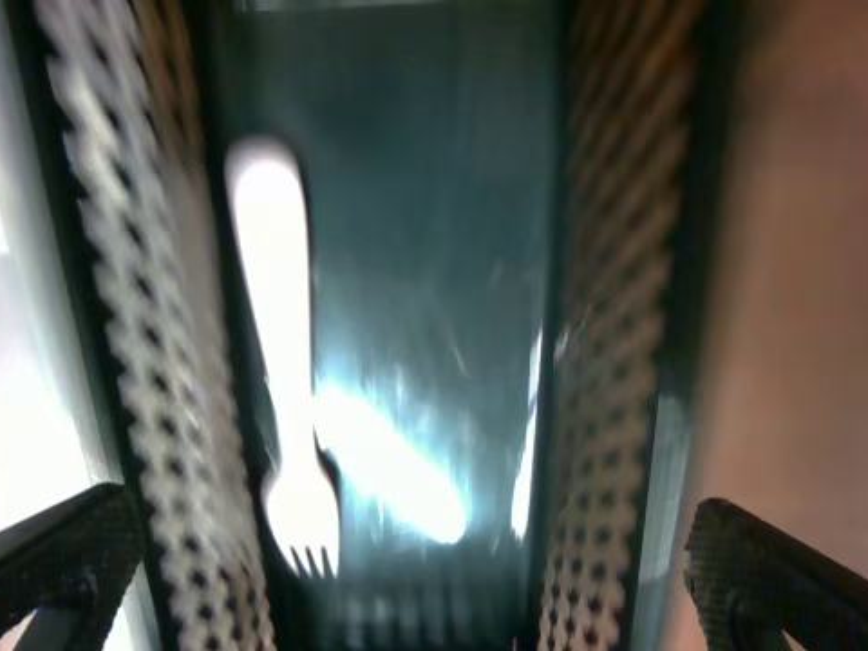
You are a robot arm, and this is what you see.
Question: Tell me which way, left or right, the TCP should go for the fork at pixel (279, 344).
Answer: left

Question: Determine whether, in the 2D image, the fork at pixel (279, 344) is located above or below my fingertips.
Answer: The fork at pixel (279, 344) appears above the fingertips in the 2D image.

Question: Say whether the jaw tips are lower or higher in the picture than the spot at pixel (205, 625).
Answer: The jaw tips are higher in the picture.

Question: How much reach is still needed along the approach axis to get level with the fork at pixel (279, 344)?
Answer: Roughly 0.107 m ahead of the tips.

